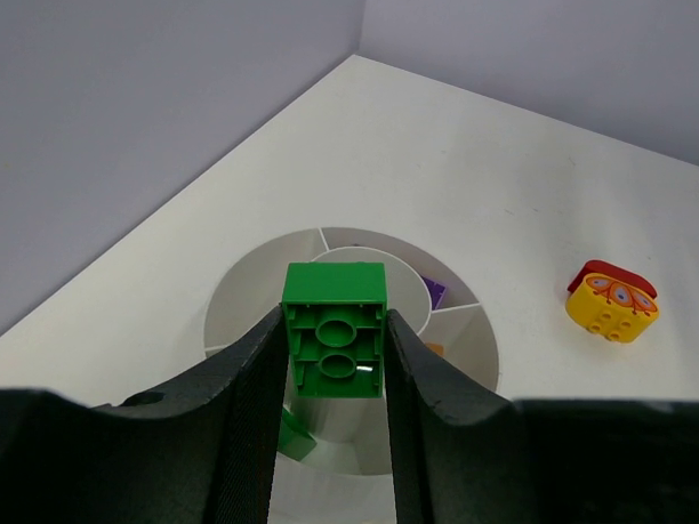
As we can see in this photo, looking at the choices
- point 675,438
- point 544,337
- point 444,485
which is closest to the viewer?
point 675,438

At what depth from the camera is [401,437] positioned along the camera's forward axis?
0.090 meters

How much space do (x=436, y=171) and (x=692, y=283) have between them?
28.7 centimetres

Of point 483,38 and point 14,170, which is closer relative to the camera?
point 14,170

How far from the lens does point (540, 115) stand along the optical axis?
67.5 cm

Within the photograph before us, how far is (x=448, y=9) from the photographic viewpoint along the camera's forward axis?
2.228 ft

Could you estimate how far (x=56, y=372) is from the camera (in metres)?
0.277

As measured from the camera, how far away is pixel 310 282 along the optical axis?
144mm

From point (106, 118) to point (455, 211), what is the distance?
1.060 feet

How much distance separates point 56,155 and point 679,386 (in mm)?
482

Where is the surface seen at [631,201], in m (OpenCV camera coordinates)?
(0.345, -0.074, 0.539)

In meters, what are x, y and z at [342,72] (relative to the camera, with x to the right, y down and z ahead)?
(-0.011, -0.285, 0.670)

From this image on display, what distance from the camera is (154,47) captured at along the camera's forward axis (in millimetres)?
328

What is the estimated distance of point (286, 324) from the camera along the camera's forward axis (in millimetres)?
140

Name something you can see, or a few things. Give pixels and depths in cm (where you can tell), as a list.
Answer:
- purple lego [433, 291]
- white bowl [248, 296]: 26.2 cm
- green lego [335, 329]: 14.6 cm

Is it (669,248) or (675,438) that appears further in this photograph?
(669,248)

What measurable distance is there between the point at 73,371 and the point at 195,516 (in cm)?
26.0

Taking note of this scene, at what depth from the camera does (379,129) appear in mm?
563
